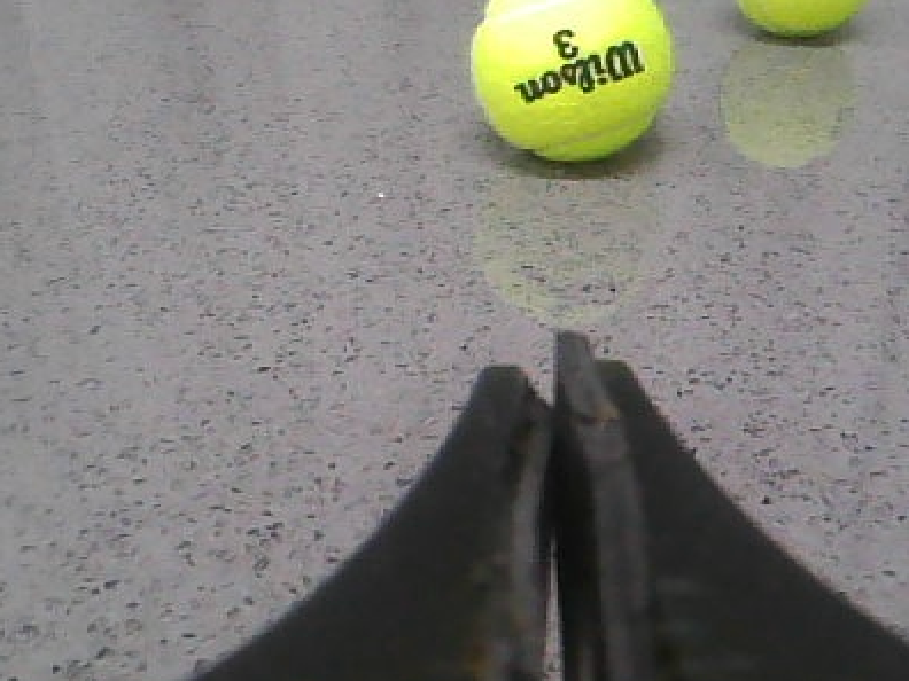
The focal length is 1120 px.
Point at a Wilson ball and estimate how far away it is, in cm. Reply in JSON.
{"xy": [575, 58], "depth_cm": 37.1}
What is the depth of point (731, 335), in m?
0.303
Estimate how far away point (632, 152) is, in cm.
41.8
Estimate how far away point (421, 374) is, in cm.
28.6
